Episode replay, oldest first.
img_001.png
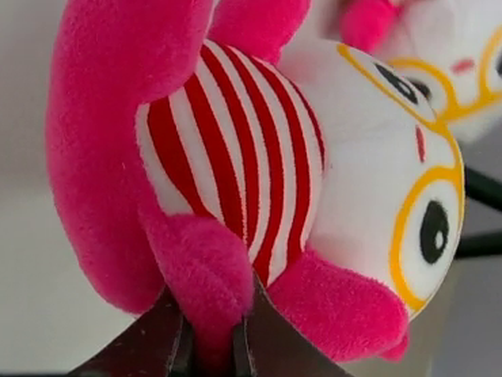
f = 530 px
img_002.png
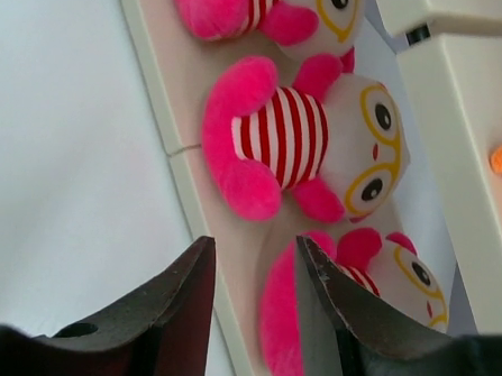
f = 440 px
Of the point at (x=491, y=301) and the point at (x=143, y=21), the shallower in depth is the point at (x=491, y=301).
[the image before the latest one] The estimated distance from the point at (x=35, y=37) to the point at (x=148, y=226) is 12 cm.
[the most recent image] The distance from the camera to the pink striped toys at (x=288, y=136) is 31 cm.
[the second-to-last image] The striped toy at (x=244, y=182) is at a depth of 13 cm.
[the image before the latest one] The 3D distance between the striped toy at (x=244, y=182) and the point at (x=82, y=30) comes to 5 cm.
